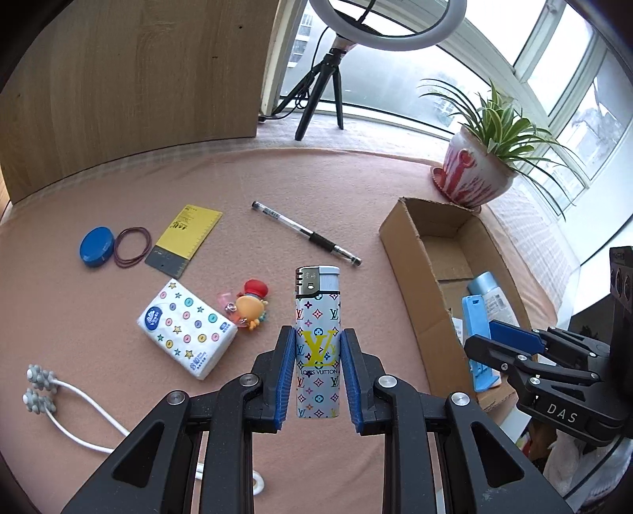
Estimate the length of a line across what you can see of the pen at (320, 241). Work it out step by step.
Real span ≈ 14.9 cm
Opposite edges: (253, 203), (360, 264)
Span in the image = √((360 − 253)² + (264 − 203)²) = 123 px
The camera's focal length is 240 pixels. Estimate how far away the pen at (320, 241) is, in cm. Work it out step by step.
Distance from the camera = focal length × real span ÷ span in the image = 240 × 14.9 ÷ 123 = 29.1 cm
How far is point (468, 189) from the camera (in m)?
0.397
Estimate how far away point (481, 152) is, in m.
0.331
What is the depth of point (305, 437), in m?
0.172
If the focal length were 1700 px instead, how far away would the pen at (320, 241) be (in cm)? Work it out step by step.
Distance from the camera = focal length × real span ÷ span in the image = 1700 × 14.9 ÷ 123 = 205.9 cm
